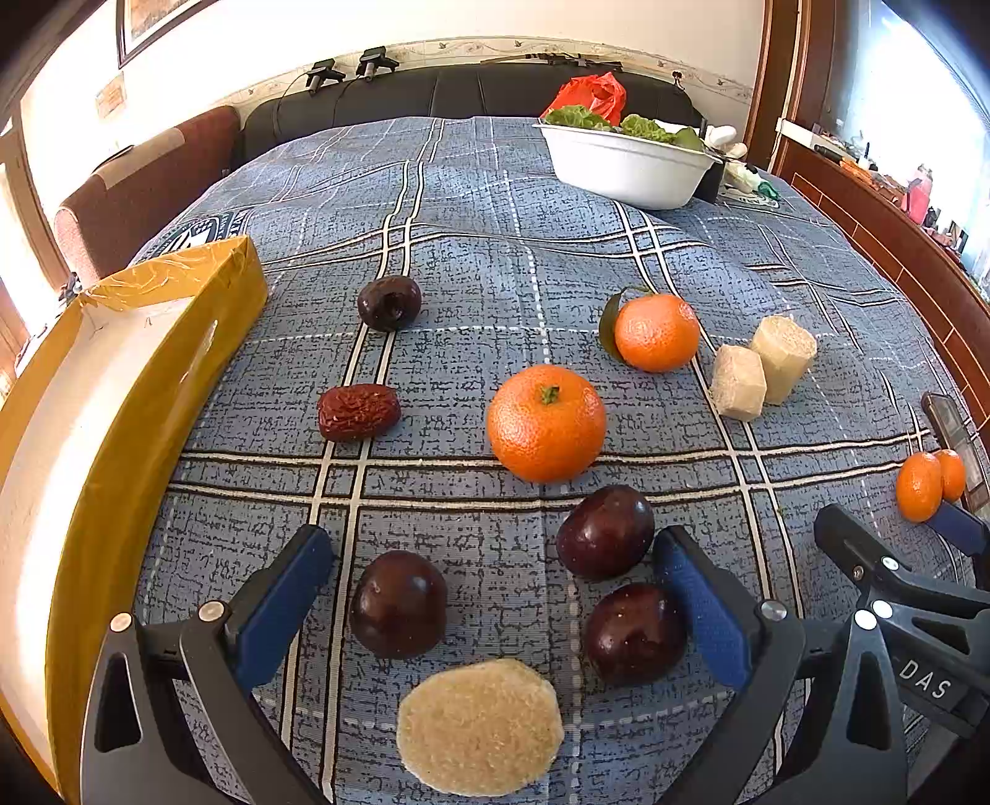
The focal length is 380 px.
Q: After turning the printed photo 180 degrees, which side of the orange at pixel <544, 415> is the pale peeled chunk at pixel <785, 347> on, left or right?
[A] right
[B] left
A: [B]
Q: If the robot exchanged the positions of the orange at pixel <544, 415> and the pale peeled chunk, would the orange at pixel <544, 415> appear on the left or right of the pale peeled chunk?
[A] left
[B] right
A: [B]
